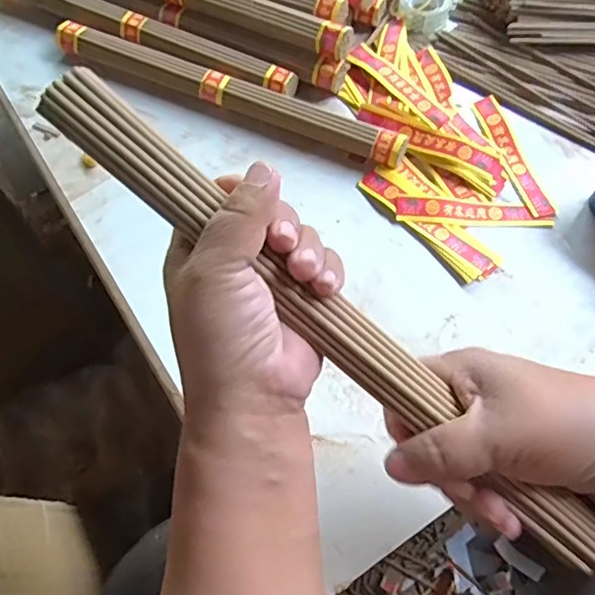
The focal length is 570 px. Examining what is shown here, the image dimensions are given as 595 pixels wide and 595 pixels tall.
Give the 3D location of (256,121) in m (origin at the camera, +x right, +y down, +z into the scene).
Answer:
(-0.033, -0.145, 0.466)

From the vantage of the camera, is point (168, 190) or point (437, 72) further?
point (437, 72)

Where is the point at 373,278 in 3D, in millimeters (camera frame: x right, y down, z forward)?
(54, -13, 404)

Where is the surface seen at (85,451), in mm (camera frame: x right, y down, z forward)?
(-259, 188, 695)

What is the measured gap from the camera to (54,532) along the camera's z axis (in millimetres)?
412

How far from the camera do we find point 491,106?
47.0 cm

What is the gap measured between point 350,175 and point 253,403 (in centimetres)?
26.2

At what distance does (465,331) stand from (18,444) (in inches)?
22.13

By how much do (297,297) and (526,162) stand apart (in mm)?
293

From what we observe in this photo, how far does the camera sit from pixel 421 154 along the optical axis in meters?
0.44

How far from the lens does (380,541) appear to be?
32.6cm

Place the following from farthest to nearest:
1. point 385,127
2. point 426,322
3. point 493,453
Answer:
point 385,127 > point 426,322 > point 493,453

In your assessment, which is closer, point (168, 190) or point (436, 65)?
point (168, 190)

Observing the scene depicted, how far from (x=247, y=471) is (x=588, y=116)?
41.0cm

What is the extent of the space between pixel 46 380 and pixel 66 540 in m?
0.34

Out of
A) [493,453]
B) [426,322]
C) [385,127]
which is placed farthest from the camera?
[385,127]

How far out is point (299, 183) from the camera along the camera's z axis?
443mm

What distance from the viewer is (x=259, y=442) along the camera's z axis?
23.5cm

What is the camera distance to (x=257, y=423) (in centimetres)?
23.5

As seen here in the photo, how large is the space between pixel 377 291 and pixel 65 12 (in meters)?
0.39

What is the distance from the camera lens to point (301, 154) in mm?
457

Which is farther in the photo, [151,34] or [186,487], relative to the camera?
[151,34]

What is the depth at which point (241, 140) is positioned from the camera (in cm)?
46.3
